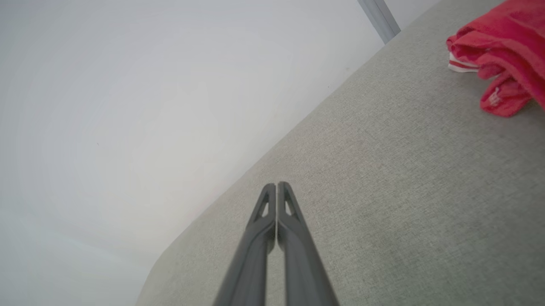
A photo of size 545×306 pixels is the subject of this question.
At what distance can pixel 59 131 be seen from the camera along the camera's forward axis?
17.98 inches

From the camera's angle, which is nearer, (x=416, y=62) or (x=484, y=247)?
(x=484, y=247)

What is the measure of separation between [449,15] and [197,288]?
0.543m

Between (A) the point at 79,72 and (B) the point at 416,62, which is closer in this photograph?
(B) the point at 416,62

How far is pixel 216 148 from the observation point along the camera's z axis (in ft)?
1.731

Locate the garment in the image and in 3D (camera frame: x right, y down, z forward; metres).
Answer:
(502, 55), at (0.147, -0.062, 0.125)

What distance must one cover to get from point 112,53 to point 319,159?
45.4 cm

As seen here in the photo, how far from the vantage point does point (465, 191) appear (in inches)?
5.68

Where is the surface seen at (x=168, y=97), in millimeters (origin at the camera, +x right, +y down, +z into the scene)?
(-225, -119, 456)

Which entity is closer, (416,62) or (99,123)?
(416,62)

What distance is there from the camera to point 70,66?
1.343 ft

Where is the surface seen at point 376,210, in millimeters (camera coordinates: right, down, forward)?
(93, 52, 185)

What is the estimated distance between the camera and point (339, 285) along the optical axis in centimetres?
17.4

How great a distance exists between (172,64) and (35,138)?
0.366 m

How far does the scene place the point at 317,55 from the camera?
1.524ft

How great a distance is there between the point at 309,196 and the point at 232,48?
0.348 m

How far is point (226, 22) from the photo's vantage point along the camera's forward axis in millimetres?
413

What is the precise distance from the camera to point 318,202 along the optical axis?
9.38 inches
